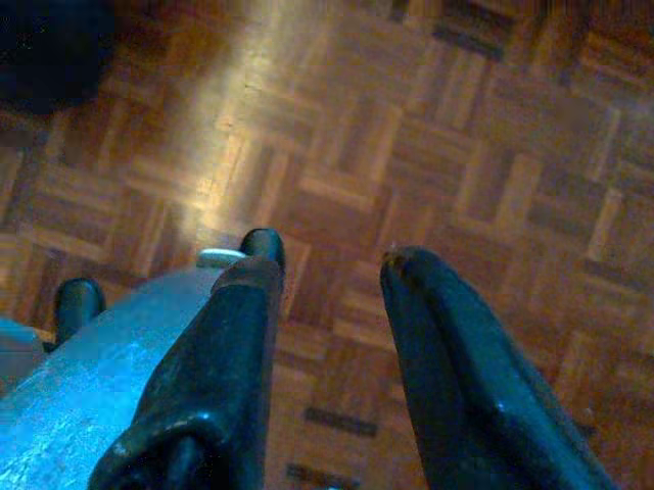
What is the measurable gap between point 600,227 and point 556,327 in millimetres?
189

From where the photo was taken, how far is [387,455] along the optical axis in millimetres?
707

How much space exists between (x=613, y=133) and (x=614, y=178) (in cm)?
7.5

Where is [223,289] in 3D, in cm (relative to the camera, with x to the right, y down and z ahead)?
(-1.8, 0.9, 7.4)

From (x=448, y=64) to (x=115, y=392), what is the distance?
2.256 feet

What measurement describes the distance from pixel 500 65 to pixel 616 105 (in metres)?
0.213

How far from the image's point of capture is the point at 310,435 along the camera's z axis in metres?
0.705

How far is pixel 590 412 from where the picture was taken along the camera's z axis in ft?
2.422

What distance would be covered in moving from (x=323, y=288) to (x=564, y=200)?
0.437 metres

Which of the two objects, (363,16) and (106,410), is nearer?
(106,410)

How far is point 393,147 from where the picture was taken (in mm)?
668

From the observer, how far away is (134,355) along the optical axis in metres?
0.118

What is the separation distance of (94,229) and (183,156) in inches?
7.22

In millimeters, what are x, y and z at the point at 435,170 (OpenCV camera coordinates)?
(185, -115, 678)

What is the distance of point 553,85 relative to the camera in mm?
677

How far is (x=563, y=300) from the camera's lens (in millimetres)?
716

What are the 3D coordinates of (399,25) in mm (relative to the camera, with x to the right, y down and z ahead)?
(119, -340, 647)

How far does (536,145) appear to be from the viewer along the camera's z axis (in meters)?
0.686

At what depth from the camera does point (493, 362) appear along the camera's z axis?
2.30 inches

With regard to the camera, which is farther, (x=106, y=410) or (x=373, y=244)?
(x=373, y=244)

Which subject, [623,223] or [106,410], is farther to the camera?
[623,223]
